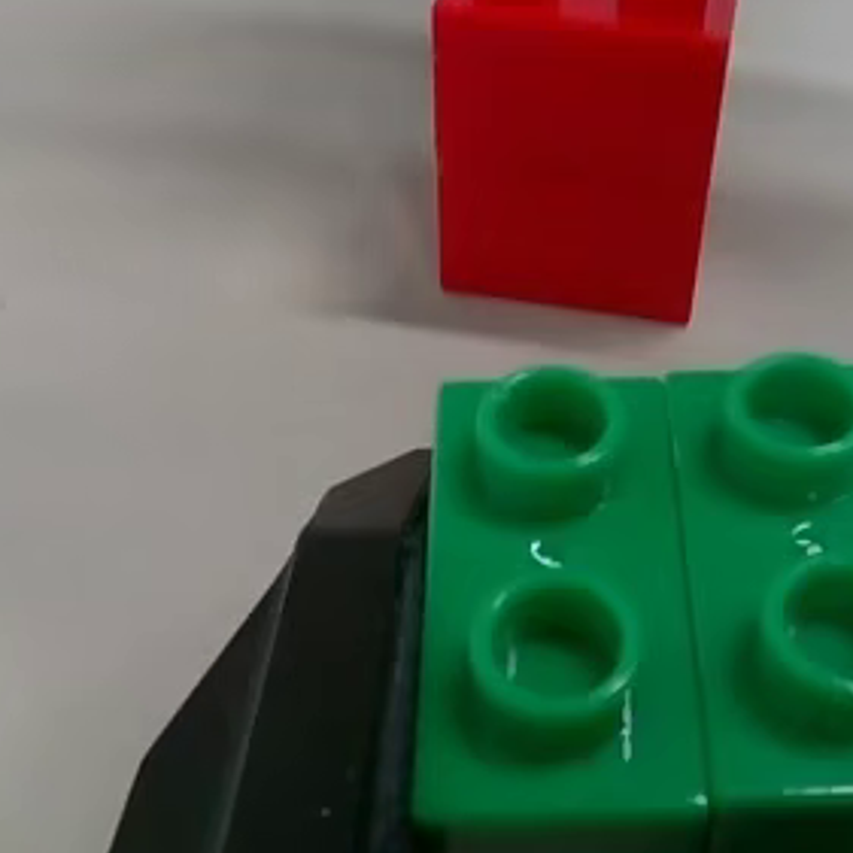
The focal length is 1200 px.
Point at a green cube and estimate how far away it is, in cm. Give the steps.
Pixel: (557, 775)
Opposite edges: (423, 658), (690, 658)
Size in pixels = 690 - 423 = 267 px
Real size ≈ 1.5 cm
Distance = focal length × real size / size in pixels = 1200 × 1.5 / 267 = 6.7 cm
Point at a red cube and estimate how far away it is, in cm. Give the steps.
Pixel: (584, 22)
Opposite edges: (435, 70), (717, 110)
Size in pixels = √((717 - 435)² + (110 - 70)²) = 285 px
Real size ≈ 2.9 cm
Distance = focal length × real size / size in pixels = 1200 × 2.9 / 285 = 12.2 cm
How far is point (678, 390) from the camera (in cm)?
8.2
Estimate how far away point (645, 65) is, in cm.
11.9
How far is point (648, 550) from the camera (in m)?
0.073
